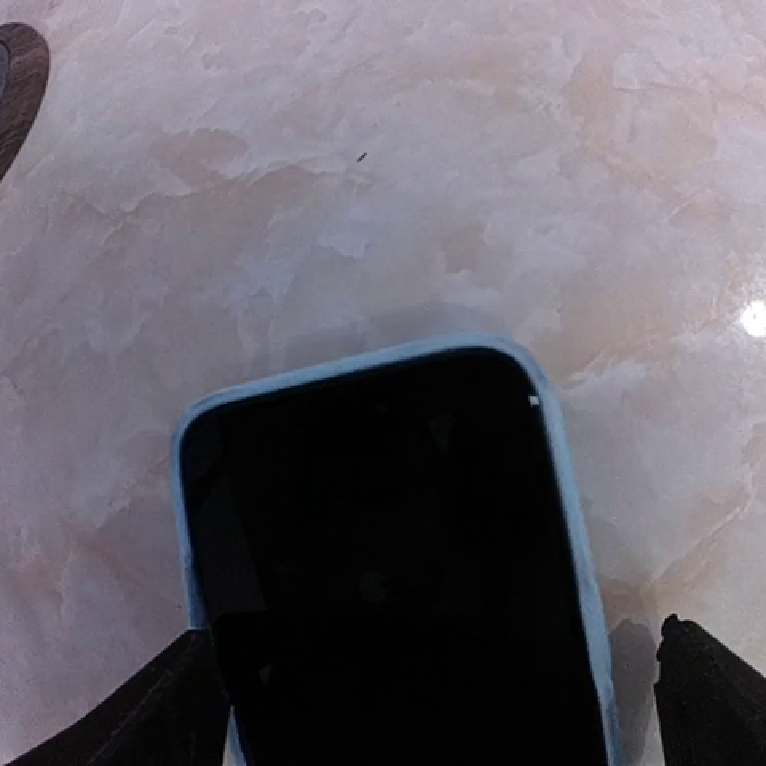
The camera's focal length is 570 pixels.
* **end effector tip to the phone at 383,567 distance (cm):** 2
